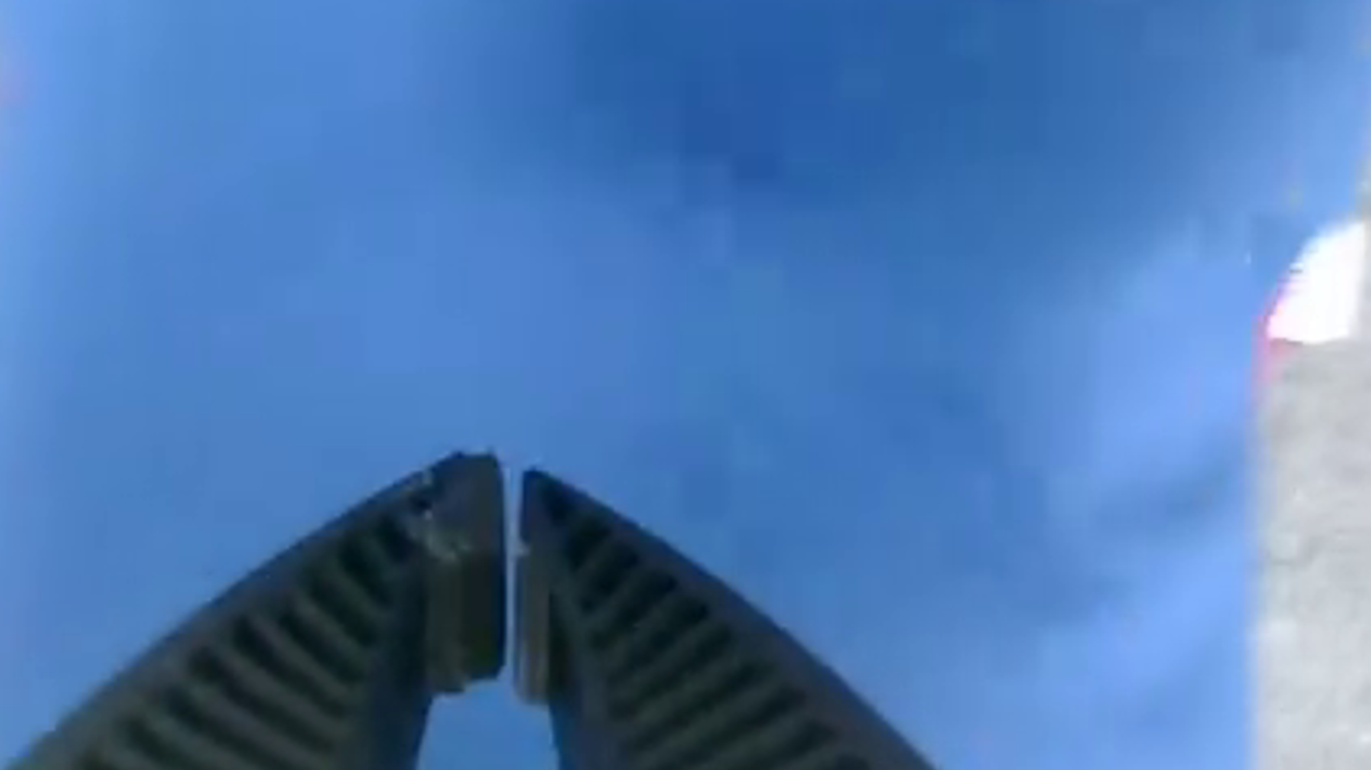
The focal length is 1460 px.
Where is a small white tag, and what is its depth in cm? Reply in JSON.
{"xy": [1323, 294], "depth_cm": 19.4}
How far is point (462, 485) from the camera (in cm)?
12.8
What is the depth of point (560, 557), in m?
0.119
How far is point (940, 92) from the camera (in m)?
0.175
